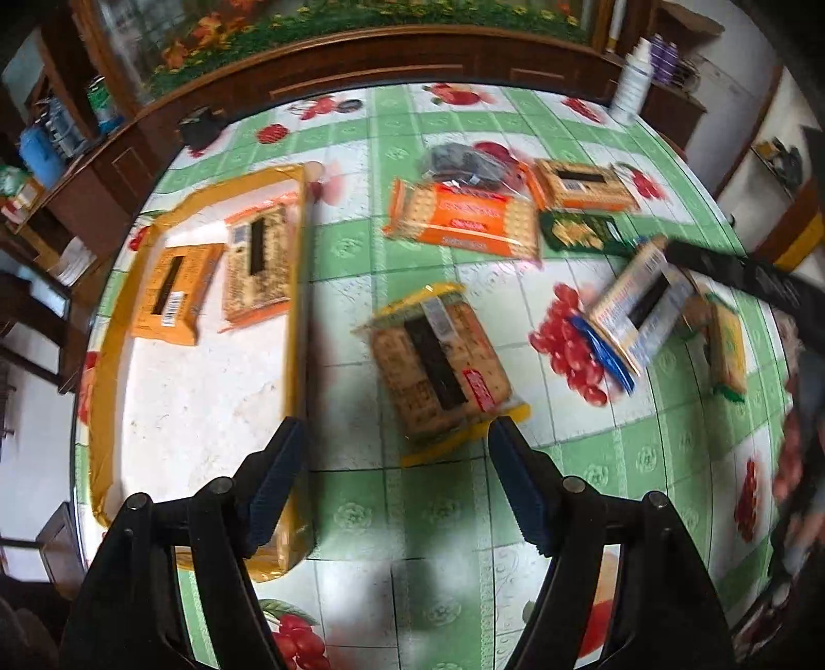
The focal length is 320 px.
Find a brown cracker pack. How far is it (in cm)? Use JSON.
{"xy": [444, 371], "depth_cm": 17.1}
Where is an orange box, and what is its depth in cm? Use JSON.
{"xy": [583, 186], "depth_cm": 22.8}
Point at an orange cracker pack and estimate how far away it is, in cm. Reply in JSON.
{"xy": [464, 219], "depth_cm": 21.3}
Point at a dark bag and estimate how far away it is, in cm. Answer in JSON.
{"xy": [464, 160], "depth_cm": 22.5}
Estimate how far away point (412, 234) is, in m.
0.223
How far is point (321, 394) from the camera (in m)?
0.190
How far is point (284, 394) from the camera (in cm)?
14.3
